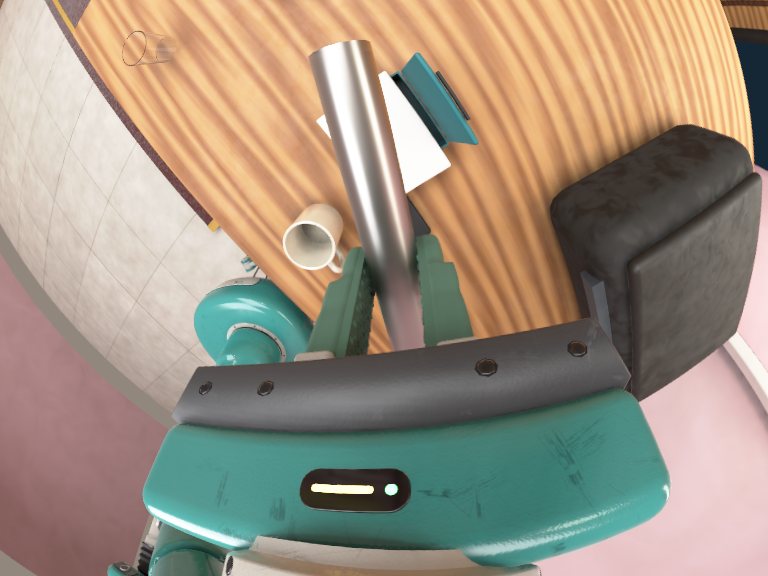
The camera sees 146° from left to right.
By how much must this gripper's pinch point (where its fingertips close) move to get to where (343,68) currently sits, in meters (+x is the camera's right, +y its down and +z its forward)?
(-0.020, -0.059, -0.069)

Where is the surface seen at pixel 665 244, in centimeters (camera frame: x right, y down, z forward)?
(38.3, -5.9, 28.2)

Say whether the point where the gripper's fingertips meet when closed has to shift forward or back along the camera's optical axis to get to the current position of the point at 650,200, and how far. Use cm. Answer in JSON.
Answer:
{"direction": "forward", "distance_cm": 14.9}

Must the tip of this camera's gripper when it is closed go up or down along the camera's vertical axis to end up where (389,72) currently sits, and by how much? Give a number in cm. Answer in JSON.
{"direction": "up", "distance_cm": 32.9}

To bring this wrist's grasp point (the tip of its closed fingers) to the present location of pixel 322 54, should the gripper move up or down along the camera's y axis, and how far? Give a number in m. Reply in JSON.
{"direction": "up", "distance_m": 0.065}

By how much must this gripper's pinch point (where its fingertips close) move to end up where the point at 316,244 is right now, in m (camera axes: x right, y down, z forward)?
(-0.136, -0.069, 0.419)

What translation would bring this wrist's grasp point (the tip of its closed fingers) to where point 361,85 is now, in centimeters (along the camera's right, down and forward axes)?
(-1.4, -5.5, -6.4)

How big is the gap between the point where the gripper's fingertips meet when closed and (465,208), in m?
0.424

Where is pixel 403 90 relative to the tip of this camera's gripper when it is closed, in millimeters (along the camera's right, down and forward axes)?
(25, -300, 260)

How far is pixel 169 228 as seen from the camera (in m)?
1.467

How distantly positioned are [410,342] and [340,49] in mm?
134

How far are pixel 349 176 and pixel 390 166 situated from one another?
1.6cm

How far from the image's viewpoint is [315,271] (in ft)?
2.045

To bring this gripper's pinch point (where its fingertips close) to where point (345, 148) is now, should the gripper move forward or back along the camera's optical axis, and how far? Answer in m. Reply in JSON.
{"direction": "back", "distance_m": 0.050}

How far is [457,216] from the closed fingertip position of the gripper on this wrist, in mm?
425

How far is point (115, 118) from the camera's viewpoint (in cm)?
104.8

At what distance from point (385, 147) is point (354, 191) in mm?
21

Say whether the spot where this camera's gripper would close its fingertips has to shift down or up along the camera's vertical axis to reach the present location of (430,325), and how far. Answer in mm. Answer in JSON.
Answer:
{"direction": "down", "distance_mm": 27}

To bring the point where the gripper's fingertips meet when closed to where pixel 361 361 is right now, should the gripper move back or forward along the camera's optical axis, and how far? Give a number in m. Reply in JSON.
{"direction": "back", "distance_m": 0.085}

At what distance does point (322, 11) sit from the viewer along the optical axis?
33.4 centimetres
